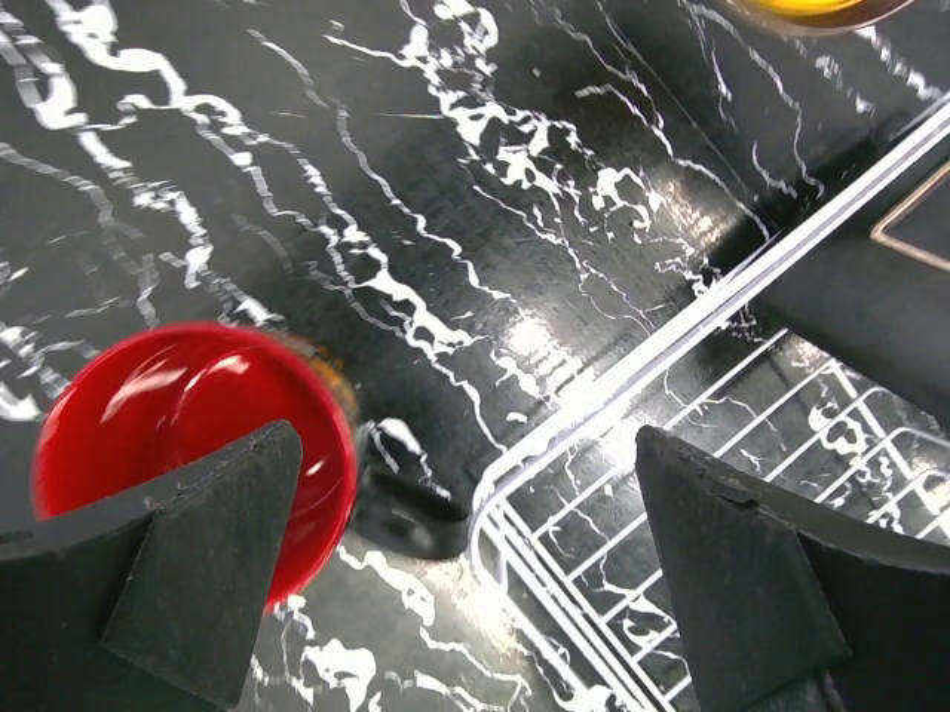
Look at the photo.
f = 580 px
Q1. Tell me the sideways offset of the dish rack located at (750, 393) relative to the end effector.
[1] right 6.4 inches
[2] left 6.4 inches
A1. 1

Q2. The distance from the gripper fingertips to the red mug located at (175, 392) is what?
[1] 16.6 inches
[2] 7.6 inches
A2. 2

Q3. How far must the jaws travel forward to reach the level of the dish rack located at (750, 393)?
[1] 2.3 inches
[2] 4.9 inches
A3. 2

